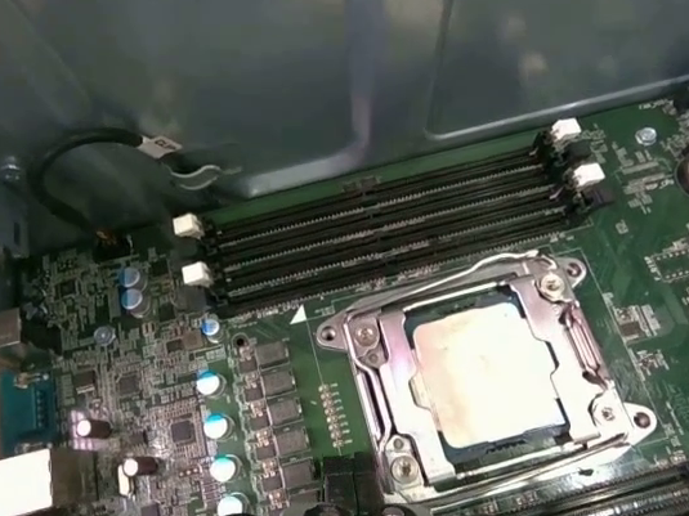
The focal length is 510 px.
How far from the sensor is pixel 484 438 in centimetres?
16.4

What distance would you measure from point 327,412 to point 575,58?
15.2 cm

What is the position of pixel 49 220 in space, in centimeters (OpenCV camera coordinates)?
(-10.5, -1.3, 17.6)

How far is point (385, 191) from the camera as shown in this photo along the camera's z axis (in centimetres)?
20.4

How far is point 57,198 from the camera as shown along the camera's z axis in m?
0.168

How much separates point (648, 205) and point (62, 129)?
0.210 meters

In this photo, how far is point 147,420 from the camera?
17.5cm

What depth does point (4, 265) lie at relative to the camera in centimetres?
19.0

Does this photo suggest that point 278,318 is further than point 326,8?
Yes

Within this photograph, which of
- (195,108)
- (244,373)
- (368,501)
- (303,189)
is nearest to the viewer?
(368,501)

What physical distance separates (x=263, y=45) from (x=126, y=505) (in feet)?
0.501

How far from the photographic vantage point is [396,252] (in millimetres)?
197

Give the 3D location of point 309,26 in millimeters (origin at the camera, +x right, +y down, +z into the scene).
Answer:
(-10, -64, 142)

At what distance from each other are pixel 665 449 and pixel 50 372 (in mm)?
216

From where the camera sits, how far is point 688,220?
0.201 m

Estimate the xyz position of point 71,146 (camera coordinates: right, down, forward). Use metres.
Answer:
(-0.081, -0.033, 0.149)

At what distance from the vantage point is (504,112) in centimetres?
20.5

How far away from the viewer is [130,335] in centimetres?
18.7

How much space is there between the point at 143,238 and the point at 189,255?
3.5 cm

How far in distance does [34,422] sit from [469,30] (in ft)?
0.631

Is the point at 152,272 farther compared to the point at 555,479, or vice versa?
the point at 152,272

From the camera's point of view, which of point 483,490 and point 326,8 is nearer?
point 326,8

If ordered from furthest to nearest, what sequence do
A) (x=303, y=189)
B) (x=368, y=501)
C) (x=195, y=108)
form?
(x=303, y=189) → (x=195, y=108) → (x=368, y=501)
